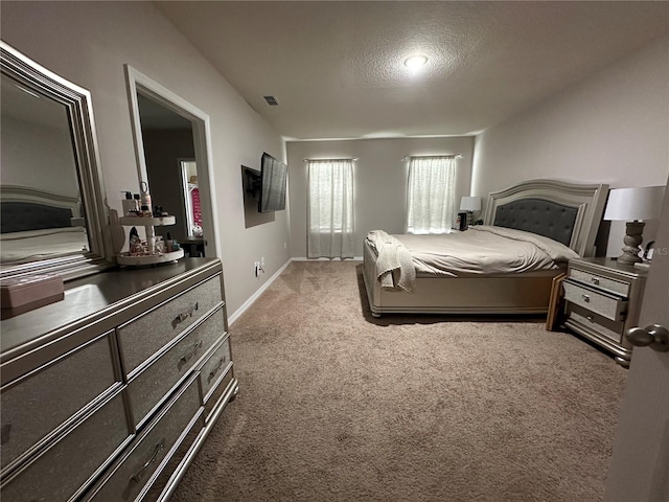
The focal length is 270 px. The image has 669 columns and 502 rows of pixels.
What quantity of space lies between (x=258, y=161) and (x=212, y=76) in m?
1.24

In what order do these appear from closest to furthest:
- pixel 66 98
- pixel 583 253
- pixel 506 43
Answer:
pixel 66 98
pixel 506 43
pixel 583 253

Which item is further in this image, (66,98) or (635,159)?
(635,159)

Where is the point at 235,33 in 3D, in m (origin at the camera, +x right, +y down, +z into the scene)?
(-0.71, -1.56, 1.91)

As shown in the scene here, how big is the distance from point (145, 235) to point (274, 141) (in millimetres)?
3308

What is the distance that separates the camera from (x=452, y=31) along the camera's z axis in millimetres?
1919

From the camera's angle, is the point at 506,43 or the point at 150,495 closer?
the point at 150,495

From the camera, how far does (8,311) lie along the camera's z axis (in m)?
0.73

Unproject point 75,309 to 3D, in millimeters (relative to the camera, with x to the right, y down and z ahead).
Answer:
(-750, 168, 772)

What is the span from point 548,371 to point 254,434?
1.94 meters

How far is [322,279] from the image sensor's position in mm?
4082

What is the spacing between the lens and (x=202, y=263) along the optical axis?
1.38 metres

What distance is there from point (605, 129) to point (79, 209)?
3933 millimetres

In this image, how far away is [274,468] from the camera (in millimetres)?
1214

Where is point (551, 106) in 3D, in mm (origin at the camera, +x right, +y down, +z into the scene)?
(2492, -1663, 3061)

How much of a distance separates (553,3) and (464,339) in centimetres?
238

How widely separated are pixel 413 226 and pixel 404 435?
4282mm

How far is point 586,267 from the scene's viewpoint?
213 centimetres

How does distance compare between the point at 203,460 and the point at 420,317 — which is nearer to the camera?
the point at 203,460

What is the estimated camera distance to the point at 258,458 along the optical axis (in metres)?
1.26

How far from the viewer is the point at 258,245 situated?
11.5 ft

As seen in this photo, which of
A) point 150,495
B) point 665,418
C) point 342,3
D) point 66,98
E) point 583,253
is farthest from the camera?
point 583,253

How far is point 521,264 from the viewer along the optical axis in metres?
2.50
